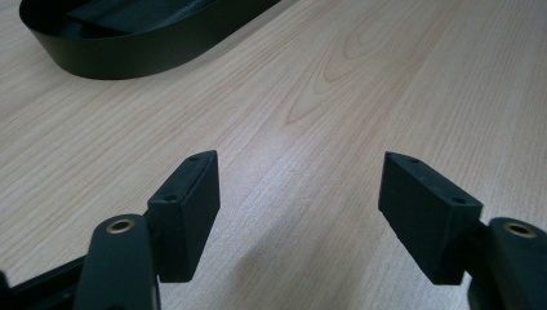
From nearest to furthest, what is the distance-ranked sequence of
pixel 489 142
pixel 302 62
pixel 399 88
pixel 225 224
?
pixel 225 224, pixel 489 142, pixel 399 88, pixel 302 62

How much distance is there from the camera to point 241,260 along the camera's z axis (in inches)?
4.68

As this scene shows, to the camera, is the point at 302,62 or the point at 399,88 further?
the point at 302,62

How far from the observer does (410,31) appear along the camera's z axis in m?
0.216

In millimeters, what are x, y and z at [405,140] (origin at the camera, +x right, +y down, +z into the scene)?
(73, -8, 154)

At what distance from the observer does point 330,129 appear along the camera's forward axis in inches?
6.31

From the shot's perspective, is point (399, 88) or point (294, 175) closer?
point (294, 175)

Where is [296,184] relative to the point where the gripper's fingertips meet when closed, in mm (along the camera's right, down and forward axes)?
(2, 7, 27)

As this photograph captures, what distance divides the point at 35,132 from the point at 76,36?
0.345 feet

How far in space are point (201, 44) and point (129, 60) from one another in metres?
0.051

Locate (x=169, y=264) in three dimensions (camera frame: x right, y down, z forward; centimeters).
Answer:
(-2.6, 2.7, 6.9)

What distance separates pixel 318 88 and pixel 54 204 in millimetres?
160

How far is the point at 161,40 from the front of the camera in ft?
0.605

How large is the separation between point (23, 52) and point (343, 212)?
0.273m

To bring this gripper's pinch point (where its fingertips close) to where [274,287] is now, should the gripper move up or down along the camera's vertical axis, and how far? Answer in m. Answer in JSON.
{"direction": "down", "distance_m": 0.046}

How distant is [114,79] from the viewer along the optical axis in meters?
0.196

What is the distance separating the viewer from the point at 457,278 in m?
0.071

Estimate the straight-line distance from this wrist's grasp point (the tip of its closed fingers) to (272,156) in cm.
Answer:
3.9

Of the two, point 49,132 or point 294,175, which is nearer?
point 294,175

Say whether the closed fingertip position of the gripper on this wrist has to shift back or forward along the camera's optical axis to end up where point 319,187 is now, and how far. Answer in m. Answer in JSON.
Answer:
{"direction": "forward", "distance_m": 0.025}

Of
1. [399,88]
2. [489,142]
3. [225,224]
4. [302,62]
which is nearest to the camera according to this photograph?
[225,224]

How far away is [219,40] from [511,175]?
204mm

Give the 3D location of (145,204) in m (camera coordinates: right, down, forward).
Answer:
(-0.063, 0.024, 0.137)

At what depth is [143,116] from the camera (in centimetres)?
17.4

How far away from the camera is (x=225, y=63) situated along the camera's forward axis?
203 mm

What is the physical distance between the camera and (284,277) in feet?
0.375

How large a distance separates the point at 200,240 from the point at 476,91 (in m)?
0.187
